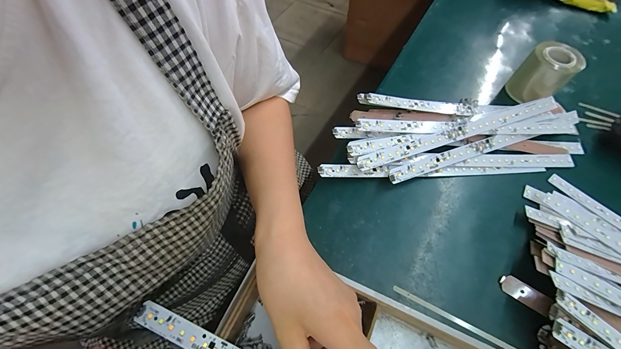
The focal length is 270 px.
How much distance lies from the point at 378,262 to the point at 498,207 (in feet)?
0.529

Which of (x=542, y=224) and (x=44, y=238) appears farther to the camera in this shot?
(x=542, y=224)

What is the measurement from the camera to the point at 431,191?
327mm

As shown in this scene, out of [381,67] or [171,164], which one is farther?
[381,67]

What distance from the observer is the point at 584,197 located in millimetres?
323

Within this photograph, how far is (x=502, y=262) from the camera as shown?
287mm

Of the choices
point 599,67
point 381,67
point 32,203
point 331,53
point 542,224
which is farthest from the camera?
point 331,53

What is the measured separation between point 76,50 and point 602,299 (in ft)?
1.394

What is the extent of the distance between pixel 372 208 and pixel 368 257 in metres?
0.056

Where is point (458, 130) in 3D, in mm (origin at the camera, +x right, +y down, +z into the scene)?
(189, -56, 345)

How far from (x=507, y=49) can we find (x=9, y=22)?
585 millimetres

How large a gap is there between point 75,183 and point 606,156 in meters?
0.565

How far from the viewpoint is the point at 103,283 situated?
179mm

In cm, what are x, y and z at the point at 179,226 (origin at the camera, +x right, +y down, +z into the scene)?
(-9.4, 3.8, 19.4)

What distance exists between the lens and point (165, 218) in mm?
183

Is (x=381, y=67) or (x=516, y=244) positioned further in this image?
(x=381, y=67)

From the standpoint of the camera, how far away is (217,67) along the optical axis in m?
0.195

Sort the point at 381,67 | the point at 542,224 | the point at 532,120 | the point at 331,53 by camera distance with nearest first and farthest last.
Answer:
1. the point at 542,224
2. the point at 532,120
3. the point at 381,67
4. the point at 331,53

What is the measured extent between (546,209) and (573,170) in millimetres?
88

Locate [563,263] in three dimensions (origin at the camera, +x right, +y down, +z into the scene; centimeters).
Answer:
(24.0, 8.4, 25.7)

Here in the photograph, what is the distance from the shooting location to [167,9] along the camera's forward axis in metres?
0.152

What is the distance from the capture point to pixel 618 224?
0.303m

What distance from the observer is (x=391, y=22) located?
115.6 cm
